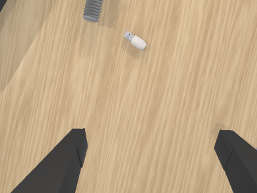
camera to the plug at [135, 40] distance pls
[m] Use a full sentence.

The plug at [135, 40] is at a depth of 0.234 m.

the depth at point [73, 62] (m)? Use a full sentence.

The camera's distance to point [73, 62] comes out to 0.248 m.

For this image, determine the depth of point [130, 67]. [m] Use a full sentence.

From where the picture was taken, point [130, 67] is about 0.247 m away.

Along the viewing direction, how far away is point [235, 164] (m)? Use a full sentence.

Point [235, 164] has a depth from the camera of 0.089 m.

Tell me how far it is between the plug at [135, 40] and point [235, 164]. [m] Use a full sentence.

The vector from the plug at [135, 40] to point [235, 164] has a length of 0.181 m.

So how far away from us is point [225, 17] in this picture (m)? Use a full sentence.

The distance from the camera to point [225, 17] is 0.239 m.

Depth to point [114, 174], please. [m] Use a full sentence.

In camera coordinates, point [114, 174] has a depth of 0.263 m.

Calculate the distance from point [114, 174] to point [225, 17]. [m] Use a full sentence.

Point [225, 17] lies at a distance from point [114, 174] of about 0.255 m.

